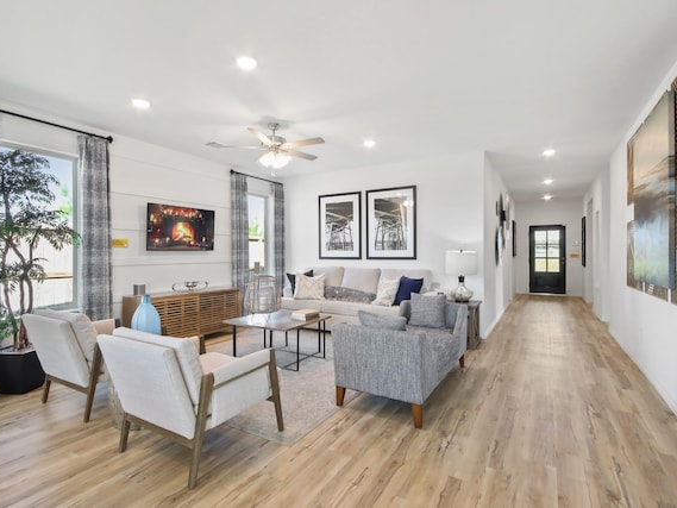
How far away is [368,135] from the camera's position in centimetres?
455

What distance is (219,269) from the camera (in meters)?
5.90

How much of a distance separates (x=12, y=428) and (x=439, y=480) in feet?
10.1

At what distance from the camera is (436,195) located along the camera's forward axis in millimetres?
5714

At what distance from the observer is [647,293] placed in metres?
3.69

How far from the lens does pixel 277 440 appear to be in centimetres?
251

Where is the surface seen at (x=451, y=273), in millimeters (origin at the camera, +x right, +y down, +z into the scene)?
(1569, 263, 5027)

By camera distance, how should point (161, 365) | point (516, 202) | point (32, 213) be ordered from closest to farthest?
point (161, 365) → point (32, 213) → point (516, 202)

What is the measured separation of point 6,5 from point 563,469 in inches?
173

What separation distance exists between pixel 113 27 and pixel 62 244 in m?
2.50

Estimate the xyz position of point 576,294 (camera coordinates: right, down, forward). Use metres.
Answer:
(6.64, 1.13, 10.14)

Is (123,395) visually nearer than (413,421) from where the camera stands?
Yes

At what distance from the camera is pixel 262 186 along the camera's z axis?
6861 mm

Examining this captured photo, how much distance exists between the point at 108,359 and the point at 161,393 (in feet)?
1.59

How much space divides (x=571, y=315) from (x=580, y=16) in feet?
21.1

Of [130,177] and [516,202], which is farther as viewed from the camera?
[516,202]

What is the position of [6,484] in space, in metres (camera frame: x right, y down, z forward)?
(-1.90, 1.32, 2.04)

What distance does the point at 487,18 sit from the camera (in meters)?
2.29

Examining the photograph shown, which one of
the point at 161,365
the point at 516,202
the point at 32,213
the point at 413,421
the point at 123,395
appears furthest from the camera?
the point at 516,202

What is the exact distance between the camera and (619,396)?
3275mm

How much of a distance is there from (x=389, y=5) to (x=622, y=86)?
2.51m

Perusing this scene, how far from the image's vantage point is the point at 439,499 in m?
1.94

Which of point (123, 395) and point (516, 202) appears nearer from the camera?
point (123, 395)
